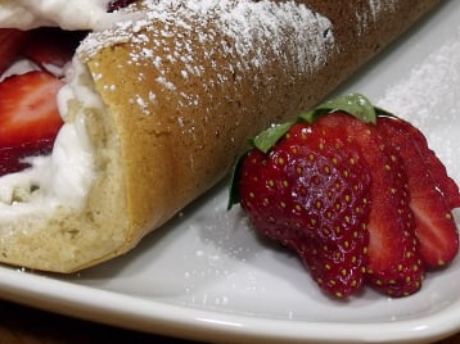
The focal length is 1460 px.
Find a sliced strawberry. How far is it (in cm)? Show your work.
Location: (386, 212)
Endpoints: (364, 122), (405, 294)
Apparent span = √((405 − 364)² + (294 − 122)²) = 177 px
True span ≈ 3.6 cm
Depth = focal length × true span ÷ apparent span = 1460 × 3.6 ÷ 177 = 29.7 cm
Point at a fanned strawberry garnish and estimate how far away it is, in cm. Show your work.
Location: (351, 198)
Endpoints: (253, 146), (456, 252)
Apparent span = √((456 − 253)² + (252 − 146)²) = 229 px
True span ≈ 4.7 cm
Depth = focal length × true span ÷ apparent span = 1460 × 4.7 ÷ 229 = 30.0 cm
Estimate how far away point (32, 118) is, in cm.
31.3
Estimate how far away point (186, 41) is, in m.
0.317
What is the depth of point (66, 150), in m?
0.304
